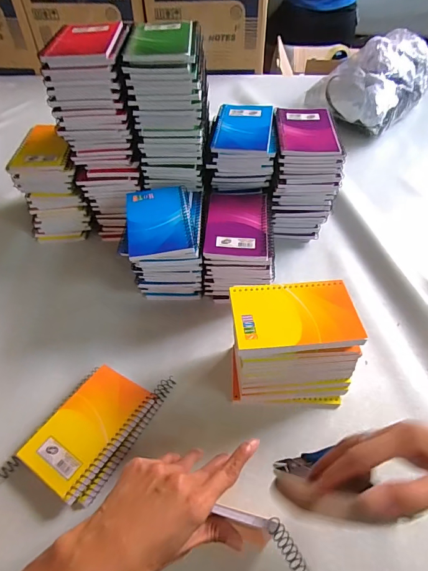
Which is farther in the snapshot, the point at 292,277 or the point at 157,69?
the point at 292,277

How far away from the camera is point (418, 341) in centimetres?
48.9

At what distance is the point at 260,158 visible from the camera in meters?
0.516

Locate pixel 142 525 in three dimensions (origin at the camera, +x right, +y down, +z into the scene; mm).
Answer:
(-52, 175, 262)

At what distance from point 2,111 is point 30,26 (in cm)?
30.6

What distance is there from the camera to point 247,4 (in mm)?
1001

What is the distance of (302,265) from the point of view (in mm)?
599

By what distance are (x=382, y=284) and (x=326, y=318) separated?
0.764 ft

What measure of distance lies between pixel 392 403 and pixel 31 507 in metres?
0.417

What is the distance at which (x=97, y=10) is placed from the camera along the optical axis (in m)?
1.038

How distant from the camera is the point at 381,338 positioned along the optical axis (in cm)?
50.0

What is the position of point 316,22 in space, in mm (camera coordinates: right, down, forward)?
(575, -1468, 2006)

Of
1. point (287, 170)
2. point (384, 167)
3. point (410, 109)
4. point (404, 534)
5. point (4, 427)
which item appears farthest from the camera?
point (410, 109)

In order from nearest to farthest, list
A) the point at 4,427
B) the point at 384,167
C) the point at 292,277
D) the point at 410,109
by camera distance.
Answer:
the point at 4,427
the point at 292,277
the point at 384,167
the point at 410,109

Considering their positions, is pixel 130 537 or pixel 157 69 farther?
pixel 157 69

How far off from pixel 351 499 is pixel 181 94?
0.462 metres

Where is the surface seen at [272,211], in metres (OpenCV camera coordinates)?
(0.094, -0.118, 0.574)

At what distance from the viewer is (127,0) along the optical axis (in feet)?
3.351

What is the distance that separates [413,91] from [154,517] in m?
1.028

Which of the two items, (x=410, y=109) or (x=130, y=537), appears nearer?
(x=130, y=537)

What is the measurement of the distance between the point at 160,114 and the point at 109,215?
0.657 ft

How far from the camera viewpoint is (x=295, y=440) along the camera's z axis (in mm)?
415

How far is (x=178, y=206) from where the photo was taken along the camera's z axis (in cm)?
50.0
